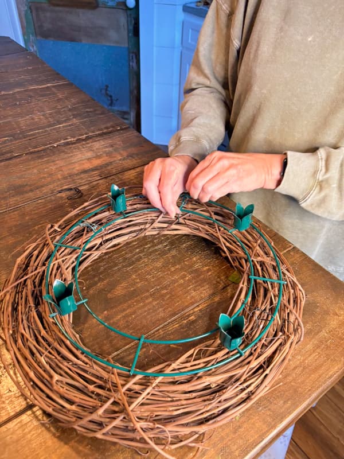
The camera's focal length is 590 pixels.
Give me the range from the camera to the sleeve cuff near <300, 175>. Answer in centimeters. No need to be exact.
88
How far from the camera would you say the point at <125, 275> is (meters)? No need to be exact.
0.84
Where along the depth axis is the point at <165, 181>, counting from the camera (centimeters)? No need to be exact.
86
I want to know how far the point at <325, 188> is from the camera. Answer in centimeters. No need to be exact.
88
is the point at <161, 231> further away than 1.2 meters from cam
No
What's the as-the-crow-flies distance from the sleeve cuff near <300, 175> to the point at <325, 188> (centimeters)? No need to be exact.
4
